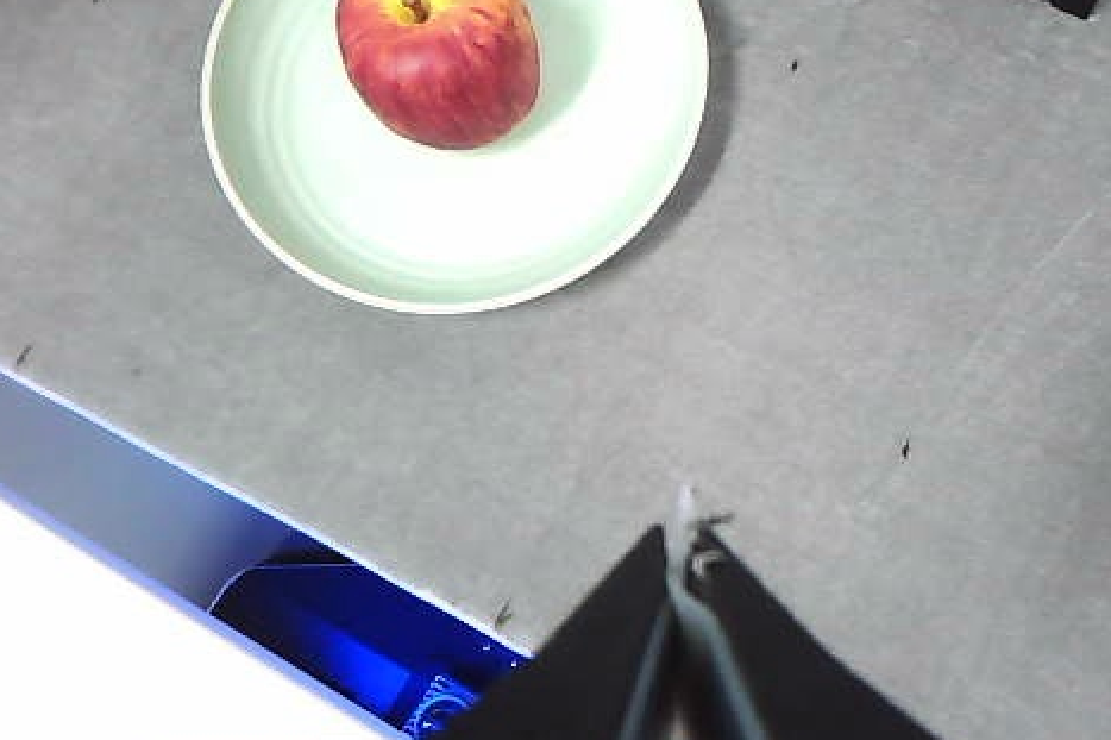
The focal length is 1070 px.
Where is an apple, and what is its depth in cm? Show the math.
Pixel: (434, 22)
Endpoints: (350, 80), (525, 14)
Size in the image = sqrt((525 - 350)^2 + (80 - 14)^2) = 187 px
Physical size: about 6.7 cm
Distance = focal length * physical size / size in the image = 1070 * 6.7 / 187 = 38.3 cm
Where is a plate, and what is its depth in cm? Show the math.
Pixel: (403, 224)
Endpoints: (203, 82), (705, 82)
Size in the image = 705 - 203 = 502 px
Physical size: about 19.7 cm
Distance = focal length * physical size / size in the image = 1070 * 19.7 / 502 = 42.0 cm
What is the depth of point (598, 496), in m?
0.406
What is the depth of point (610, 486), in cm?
40.7
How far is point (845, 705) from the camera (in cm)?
8.8
